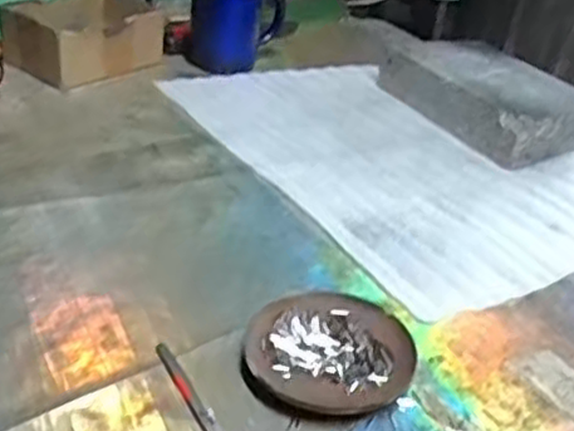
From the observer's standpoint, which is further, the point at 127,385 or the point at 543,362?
the point at 543,362

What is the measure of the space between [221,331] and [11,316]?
0.145 metres

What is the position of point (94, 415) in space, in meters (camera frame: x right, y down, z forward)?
(-0.116, 0.121, 0.457)

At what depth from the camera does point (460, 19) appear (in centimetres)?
185.6

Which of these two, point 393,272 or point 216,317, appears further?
point 393,272

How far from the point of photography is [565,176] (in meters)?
0.793

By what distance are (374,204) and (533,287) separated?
0.169 metres

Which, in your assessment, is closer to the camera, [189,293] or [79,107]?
[189,293]

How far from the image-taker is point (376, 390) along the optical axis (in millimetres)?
490

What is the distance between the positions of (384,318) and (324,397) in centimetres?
8.6

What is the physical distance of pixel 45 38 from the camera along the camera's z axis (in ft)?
2.770

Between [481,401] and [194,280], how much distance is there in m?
0.230

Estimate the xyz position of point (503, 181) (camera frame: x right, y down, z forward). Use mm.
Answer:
(224, -35, 772)

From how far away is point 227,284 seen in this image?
22.84 inches

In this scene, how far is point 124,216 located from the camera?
0.662m

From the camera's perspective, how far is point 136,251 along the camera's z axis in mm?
609

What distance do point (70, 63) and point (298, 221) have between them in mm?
360

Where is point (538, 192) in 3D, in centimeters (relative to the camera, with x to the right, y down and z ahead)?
(25.6, -2.3, 75.9)

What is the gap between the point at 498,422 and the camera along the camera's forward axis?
19.05 inches

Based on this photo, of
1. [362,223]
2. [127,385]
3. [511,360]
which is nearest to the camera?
[127,385]

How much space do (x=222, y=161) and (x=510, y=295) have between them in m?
0.312

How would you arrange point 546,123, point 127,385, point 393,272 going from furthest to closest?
point 546,123 → point 393,272 → point 127,385

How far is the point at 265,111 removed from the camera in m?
0.871
